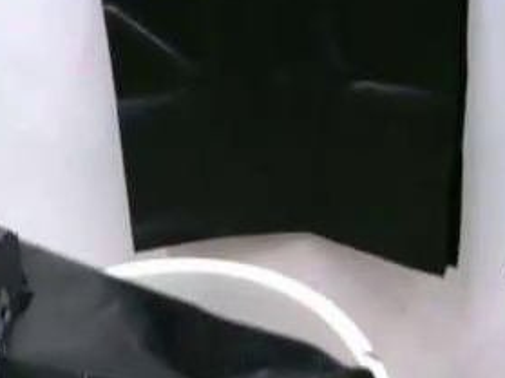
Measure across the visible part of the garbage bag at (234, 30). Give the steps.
Actual size ≈ 29.5 cm
Opposite edges: (107, 27), (466, 37)
Size in the image = √((466 − 107)² + (37 − 27)²) = 359 px
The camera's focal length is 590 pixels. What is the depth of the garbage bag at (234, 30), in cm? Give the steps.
Depth = focal length × actual size / size in the image = 590 × 29.5 / 359 = 48.5 cm
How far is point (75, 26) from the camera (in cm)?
58.4
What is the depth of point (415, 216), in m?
0.484
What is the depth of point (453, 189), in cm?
46.7
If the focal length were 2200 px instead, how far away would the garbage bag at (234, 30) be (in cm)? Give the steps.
Depth = focal length × actual size / size in the image = 2200 × 29.5 / 359 = 180.8 cm
